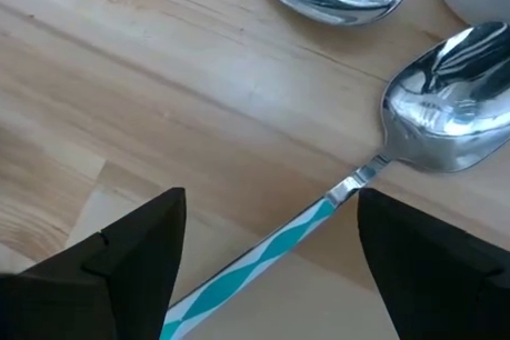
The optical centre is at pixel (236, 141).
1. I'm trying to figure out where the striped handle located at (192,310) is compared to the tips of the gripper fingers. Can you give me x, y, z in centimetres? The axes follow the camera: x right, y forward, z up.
(-2.6, 0.3, -3.5)
